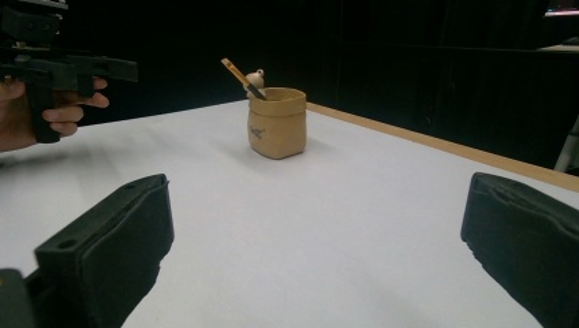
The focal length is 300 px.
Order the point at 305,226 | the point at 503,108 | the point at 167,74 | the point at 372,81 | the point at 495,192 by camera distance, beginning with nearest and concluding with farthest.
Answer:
the point at 495,192, the point at 305,226, the point at 167,74, the point at 372,81, the point at 503,108

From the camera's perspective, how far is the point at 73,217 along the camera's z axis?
27.0 centimetres

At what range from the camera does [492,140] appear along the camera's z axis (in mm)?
1833

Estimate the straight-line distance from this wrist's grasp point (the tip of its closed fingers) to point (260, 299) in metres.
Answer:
0.113

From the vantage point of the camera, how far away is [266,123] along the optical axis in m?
0.368

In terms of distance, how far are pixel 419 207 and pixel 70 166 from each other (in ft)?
1.355

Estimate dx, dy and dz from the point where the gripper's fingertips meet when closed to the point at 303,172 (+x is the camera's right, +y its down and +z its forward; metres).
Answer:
(0.009, 0.004, 0.241)

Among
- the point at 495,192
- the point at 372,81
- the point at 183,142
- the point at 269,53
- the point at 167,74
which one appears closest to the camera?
the point at 495,192

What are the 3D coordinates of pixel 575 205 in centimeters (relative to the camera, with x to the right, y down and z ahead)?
(27.4, 4.0, 28.3)

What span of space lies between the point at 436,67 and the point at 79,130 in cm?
144.9

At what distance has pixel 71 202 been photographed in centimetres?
29.3

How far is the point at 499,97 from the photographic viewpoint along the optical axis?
1720mm

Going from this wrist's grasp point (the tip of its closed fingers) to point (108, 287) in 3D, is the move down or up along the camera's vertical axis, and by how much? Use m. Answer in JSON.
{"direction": "down", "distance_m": 0.020}

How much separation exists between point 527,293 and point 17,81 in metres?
0.420

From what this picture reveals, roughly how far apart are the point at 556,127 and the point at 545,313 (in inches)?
82.61

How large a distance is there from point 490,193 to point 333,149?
1.128 ft

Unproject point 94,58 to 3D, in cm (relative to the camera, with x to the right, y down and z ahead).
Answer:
(-23.9, -13.0, 36.3)

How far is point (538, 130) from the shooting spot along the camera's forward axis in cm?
166.7

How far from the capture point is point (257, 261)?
21.9 centimetres

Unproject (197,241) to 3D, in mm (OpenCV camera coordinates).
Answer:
(-74, 63, 240)

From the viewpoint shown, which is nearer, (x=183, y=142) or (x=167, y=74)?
(x=183, y=142)

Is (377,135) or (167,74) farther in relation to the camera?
(167,74)

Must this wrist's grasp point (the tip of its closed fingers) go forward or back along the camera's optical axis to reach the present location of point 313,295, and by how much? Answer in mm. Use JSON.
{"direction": "forward", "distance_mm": 78}

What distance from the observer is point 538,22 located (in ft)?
4.765

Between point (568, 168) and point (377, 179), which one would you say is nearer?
point (377, 179)

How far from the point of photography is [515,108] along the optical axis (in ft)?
5.562

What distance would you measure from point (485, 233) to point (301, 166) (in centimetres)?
29.4
